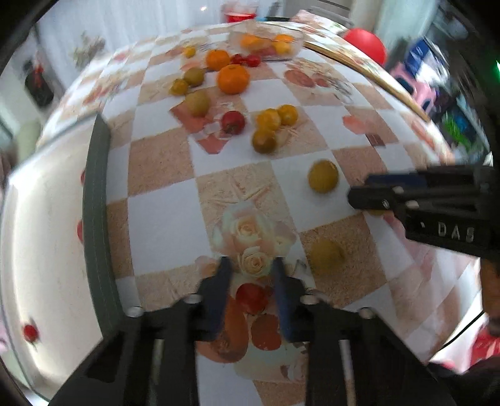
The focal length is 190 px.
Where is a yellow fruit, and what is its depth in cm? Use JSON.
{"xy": [323, 172], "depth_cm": 13.4}
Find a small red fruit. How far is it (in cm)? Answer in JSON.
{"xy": [233, 120], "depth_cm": 15.4}
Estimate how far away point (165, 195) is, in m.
0.144
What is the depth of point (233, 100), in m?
0.189
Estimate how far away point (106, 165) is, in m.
0.149
